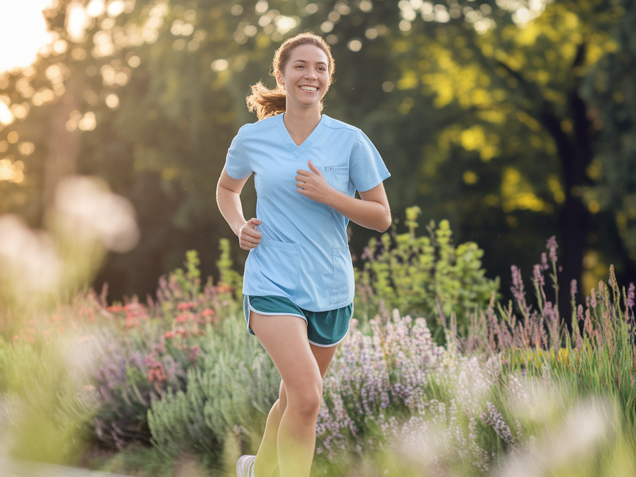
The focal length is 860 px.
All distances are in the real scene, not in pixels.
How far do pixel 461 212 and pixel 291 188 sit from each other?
17892 millimetres

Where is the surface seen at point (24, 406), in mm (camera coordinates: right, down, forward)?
(-2364, 1357, 6904)

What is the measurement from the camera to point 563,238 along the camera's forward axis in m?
21.9

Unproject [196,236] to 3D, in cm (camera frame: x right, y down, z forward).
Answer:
(-393, -5, 2775)

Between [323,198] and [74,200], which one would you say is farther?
[74,200]

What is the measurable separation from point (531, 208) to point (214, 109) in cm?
932

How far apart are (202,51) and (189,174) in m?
3.56

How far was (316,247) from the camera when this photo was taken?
12.2 ft

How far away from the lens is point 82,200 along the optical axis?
93.6ft

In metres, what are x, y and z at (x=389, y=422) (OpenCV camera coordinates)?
(0.41, 1.05, 4.91)

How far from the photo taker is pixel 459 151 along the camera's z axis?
21.7 metres

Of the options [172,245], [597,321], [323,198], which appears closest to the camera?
[323,198]

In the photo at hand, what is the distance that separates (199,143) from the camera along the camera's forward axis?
24.4 metres

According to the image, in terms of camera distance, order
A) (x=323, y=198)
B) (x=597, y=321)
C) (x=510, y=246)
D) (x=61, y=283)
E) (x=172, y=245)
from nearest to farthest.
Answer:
(x=323, y=198), (x=597, y=321), (x=61, y=283), (x=510, y=246), (x=172, y=245)

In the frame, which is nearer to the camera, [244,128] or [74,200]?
[244,128]

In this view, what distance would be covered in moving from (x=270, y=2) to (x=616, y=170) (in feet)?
35.1

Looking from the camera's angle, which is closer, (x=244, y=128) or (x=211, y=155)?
(x=244, y=128)

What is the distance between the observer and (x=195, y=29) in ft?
80.3

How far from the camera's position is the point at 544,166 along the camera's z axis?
22651mm

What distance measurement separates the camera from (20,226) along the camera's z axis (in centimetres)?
2951

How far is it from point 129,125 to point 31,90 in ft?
22.0

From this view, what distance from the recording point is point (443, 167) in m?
21.3

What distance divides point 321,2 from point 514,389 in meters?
17.2
